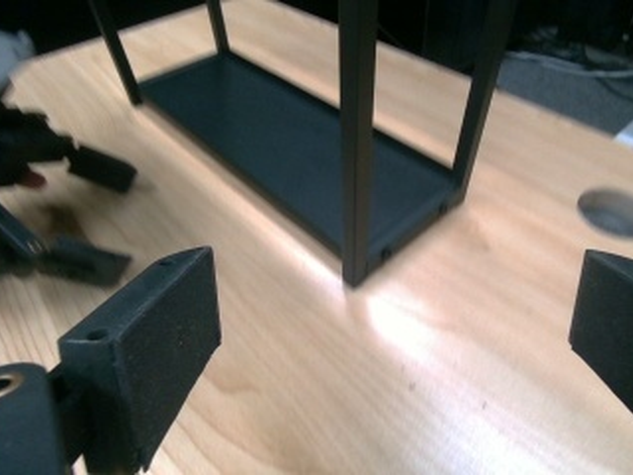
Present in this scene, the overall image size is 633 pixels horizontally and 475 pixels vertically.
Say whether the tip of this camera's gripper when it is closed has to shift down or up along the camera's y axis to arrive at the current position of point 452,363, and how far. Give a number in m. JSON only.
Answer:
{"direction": "down", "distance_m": 0.051}

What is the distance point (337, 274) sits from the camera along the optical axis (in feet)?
0.76

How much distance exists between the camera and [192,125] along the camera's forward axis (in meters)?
0.33

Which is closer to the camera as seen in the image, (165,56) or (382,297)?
(382,297)

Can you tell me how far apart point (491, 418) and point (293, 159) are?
194 millimetres

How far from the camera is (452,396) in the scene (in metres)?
0.18

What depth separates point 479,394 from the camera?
17.8cm

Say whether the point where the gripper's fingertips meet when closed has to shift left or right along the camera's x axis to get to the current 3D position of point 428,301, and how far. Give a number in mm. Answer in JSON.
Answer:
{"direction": "right", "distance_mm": 37}

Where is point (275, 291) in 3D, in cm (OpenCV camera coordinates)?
(-2.0, 2.8, 22.6)

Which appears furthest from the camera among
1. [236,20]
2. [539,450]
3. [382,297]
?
[236,20]

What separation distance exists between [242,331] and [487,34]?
184mm

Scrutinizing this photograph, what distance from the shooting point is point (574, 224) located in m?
0.24

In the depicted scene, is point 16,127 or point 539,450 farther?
point 16,127

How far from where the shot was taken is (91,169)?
0.27 meters

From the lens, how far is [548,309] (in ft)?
0.67

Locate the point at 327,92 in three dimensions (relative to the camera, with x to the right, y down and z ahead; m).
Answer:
(0.010, -0.124, 0.366)

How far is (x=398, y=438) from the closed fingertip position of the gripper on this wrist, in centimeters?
9.6

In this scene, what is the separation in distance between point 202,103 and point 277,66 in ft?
0.31

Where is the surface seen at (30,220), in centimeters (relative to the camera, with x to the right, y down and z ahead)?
(-17.2, -1.0, 27.7)

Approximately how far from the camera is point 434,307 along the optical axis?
0.21m

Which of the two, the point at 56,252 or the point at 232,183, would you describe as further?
the point at 232,183

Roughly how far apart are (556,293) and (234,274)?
0.17m

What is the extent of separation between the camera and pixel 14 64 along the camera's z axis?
200mm

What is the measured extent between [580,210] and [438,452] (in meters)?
0.17

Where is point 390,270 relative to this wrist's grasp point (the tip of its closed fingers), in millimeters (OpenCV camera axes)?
(21, 11, 119)

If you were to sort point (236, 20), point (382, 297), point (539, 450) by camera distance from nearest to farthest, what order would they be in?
point (539, 450)
point (382, 297)
point (236, 20)

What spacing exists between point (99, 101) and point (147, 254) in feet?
0.65
